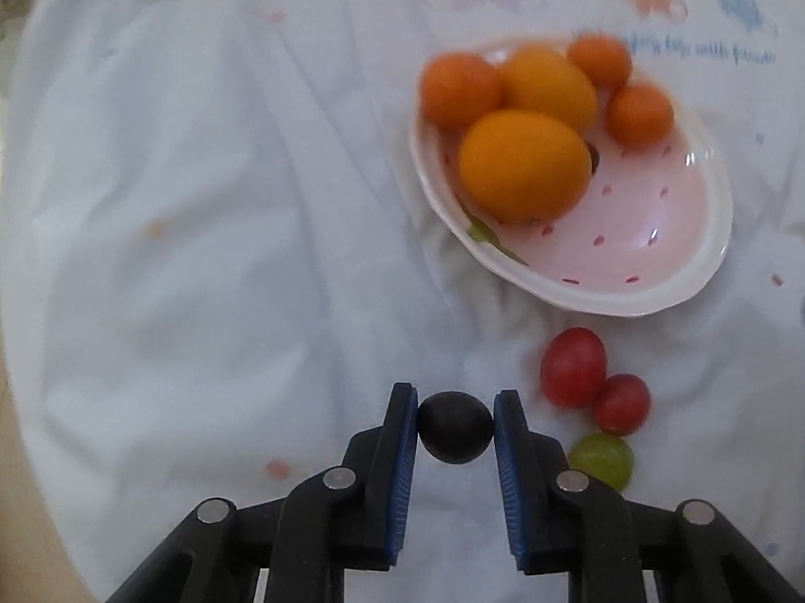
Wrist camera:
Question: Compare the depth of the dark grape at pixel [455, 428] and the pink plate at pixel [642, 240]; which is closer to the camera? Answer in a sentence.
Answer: Looking at the dark grape at pixel [455, 428] and the pink plate at pixel [642, 240], what sits nearer the lens is the dark grape.

